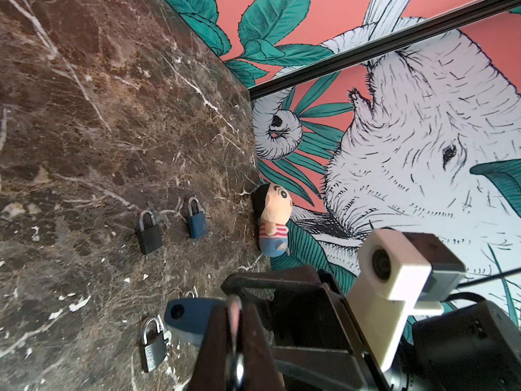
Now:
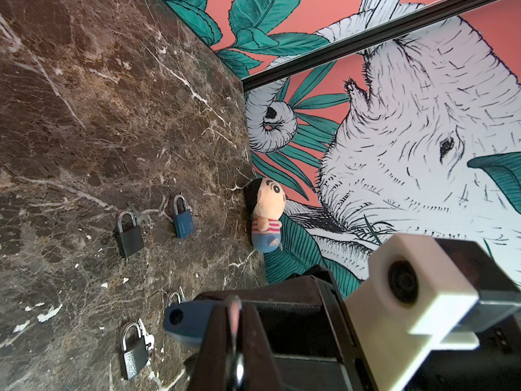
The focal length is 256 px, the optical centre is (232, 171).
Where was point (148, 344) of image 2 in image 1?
[166, 339]
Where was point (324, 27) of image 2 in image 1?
[329, 39]
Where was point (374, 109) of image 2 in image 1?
[377, 118]
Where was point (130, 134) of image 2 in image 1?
[150, 138]
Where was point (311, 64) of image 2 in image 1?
[316, 74]
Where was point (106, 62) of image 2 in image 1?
[128, 70]
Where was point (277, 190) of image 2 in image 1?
[284, 195]
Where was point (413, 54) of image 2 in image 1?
[414, 65]
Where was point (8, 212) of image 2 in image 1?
[46, 206]
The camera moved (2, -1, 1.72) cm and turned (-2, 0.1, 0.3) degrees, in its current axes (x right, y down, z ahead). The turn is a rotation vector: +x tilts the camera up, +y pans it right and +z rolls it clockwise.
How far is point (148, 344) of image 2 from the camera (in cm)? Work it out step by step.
In image 1: (166, 339)
Lens distortion: small, but non-square pixels can throw off triangulation
Depth: about 32.2 cm
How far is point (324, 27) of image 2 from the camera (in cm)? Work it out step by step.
In image 1: (329, 39)
Lens distortion: small, but non-square pixels can throw off triangulation
Depth: about 67.5 cm
